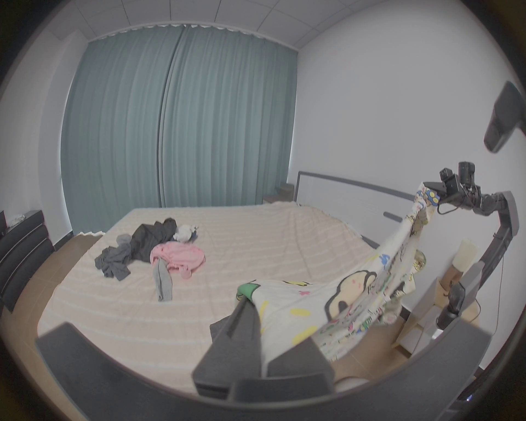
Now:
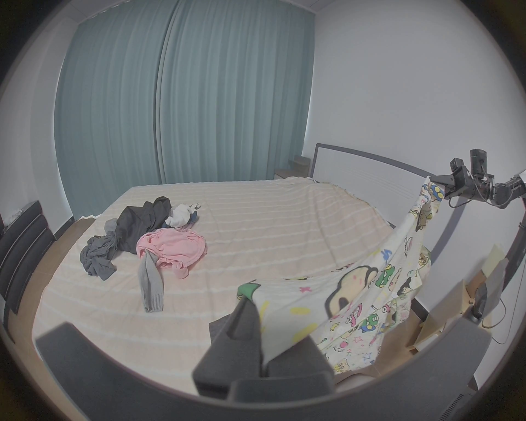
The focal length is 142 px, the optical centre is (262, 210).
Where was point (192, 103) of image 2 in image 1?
[191, 137]
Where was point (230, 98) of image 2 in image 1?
[223, 133]
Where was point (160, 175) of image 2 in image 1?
[160, 200]
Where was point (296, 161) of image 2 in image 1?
[281, 187]
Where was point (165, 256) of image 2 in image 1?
[173, 262]
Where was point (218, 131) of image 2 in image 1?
[213, 162]
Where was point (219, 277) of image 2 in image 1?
[215, 277]
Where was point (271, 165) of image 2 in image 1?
[260, 191]
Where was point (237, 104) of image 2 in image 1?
[230, 139]
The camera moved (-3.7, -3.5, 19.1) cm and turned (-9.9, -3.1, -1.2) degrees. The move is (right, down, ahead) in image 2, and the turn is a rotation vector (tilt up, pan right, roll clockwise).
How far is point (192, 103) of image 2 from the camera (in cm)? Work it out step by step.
Match in image 1: (191, 137)
Lens distortion: too large to triangulate
Estimated depth ≈ 112.1 cm
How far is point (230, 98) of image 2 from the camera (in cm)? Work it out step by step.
Match in image 1: (223, 133)
Lens distortion: too large to triangulate
Estimated depth ≈ 121.7 cm
